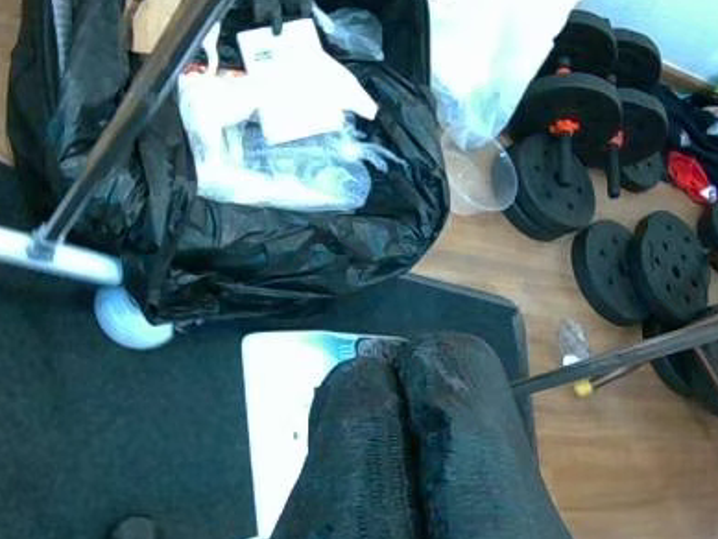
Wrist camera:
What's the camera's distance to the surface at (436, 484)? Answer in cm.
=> 7.1
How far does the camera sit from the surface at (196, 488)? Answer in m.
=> 0.841
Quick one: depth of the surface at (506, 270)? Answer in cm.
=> 126.1
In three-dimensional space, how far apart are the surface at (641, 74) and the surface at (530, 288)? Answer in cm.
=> 51.2
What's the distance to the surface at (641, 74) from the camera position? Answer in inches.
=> 56.6
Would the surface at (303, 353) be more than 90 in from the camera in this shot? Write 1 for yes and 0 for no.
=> 0
